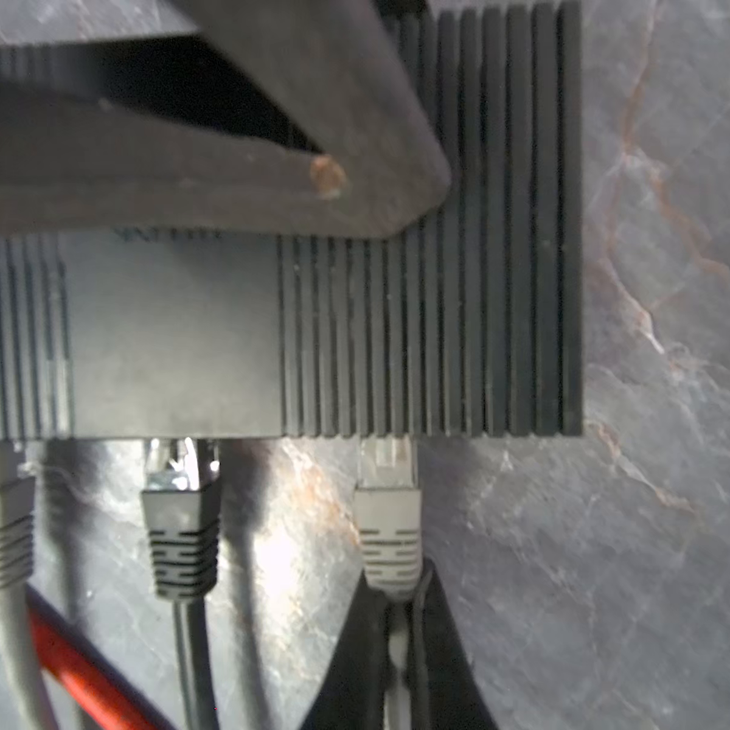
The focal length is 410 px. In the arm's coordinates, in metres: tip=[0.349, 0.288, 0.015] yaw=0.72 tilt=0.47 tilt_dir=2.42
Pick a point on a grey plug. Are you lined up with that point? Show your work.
Grey plug: at (388, 505)
Going straight down, the gripper lands at: (390, 576)
Offset right in the picture ≈ 0.001 m
Offset up in the picture ≈ 0.022 m
Picture right, in the arm's axes = (cos(yaw), sin(yaw)) = (cos(0.72), sin(0.72)) = (0.752, 0.659)
Picture up, in the arm's axes = (-sin(yaw), cos(yaw)) = (-0.659, 0.752)
Move = offset right * picture right + offset up * picture up = 0.001 * (0.752, 0.659) + 0.022 * (-0.659, 0.752) = (-0.014, 0.017) m
Target = tip + move = (0.349, 0.288) + (-0.014, 0.017) = (0.335, 0.305) m
Distance to move = sqrt((-0.014)^2 + 0.017^2) = 0.022 m
Lined up (within 0.02 m)? 0.022 >= 0.02, so no
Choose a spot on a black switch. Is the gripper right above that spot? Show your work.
Black switch: at (176, 341)
Going straight down, the gripper lands at: (390, 576)
Offset right in the picture ≈ -0.037 m
Offset up in the picture ≈ 0.052 m
Picture right, in the arm's axes = (cos(yaw), sin(yaw)) = (cos(0.72), sin(0.72)) = (0.752, 0.659)
Picture up, in the arm's axes = (-sin(yaw), cos(yaw)) = (-0.659, 0.752)
Move = offset right * picture right + offset up * picture up = -0.037 * (0.752, 0.659) + 0.052 * (-0.659, 0.752) = (-0.062, 0.015) m
Target = tip + move = (0.349, 0.288) + (-0.062, 0.015) = (0.287, 0.303) m
Distance to move = sqrt((-0.062)^2 + 0.015^2) = 0.064 m
Lined up (within 0.02 m)? 0.064 >= 0.02, so no
